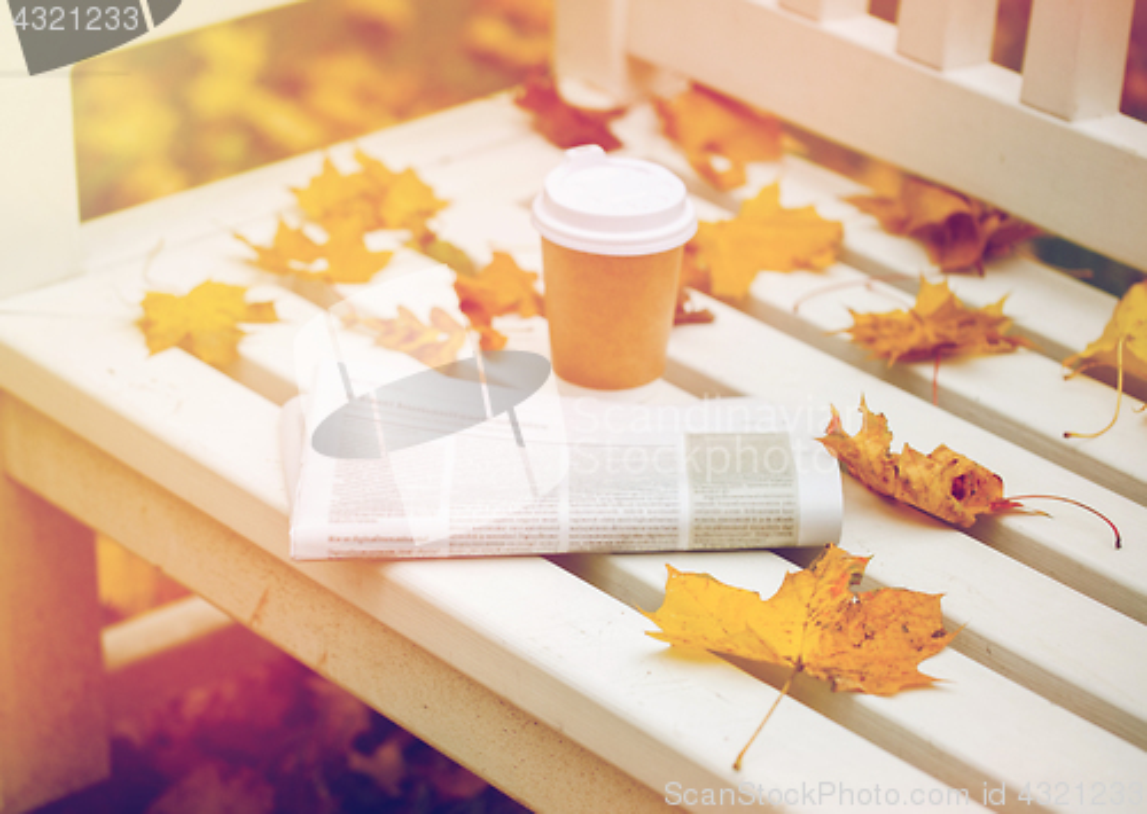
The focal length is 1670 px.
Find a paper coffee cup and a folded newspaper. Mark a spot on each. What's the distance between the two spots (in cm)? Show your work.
Paper coffee cup: pixel (611, 264), depth ≈ 87.0 cm
Folded newspaper: pixel (547, 471), depth ≈ 83.0 cm
Difference across the image ≈ 11.1 cm
Depth difference = 87.0 − 83.0 = 4.0 cm
Straight-line distance = √(difference across the image² + depth difference²) = √(11.1² + 4.0²) = 11.8 cm
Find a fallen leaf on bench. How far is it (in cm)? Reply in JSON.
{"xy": [810, 627], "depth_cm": 76.4}
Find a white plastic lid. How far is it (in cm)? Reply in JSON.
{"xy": [613, 205], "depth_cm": 85.8}
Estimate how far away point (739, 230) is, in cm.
105.1
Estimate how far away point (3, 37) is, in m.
0.93
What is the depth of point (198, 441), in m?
0.88
